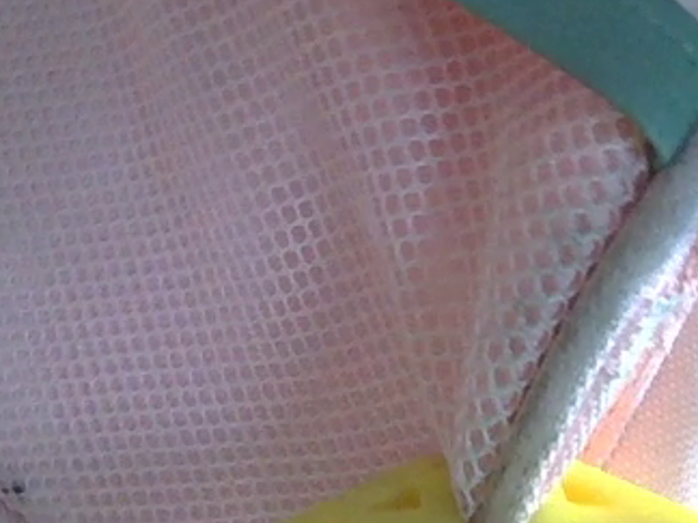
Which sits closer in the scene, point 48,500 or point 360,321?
point 360,321

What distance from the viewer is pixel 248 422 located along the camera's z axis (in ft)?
0.353

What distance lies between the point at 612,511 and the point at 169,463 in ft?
0.190

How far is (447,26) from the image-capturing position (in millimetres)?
76

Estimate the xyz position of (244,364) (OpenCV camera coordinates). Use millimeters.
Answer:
(-12, 12, 107)

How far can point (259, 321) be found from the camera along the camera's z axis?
10.5 cm

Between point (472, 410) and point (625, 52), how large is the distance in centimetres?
3.3

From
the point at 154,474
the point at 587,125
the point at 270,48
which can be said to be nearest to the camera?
the point at 587,125

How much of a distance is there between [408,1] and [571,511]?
5.0 cm

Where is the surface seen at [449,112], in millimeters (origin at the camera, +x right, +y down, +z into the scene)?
(9, -14, 78)

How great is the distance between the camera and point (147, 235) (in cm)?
11.4

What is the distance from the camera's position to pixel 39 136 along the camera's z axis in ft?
0.395

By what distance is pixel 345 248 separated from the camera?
93 mm

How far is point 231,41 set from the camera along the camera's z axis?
97 millimetres

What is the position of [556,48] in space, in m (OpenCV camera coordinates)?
(0.017, -0.017, 0.066)

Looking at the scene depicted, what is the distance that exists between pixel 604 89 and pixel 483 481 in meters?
0.035

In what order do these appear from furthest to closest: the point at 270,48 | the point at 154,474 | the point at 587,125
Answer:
1. the point at 154,474
2. the point at 270,48
3. the point at 587,125

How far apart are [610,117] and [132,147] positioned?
68 mm

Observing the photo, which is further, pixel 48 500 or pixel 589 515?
pixel 48 500

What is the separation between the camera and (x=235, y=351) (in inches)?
4.24

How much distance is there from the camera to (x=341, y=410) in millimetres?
100

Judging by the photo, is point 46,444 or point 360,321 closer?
point 360,321
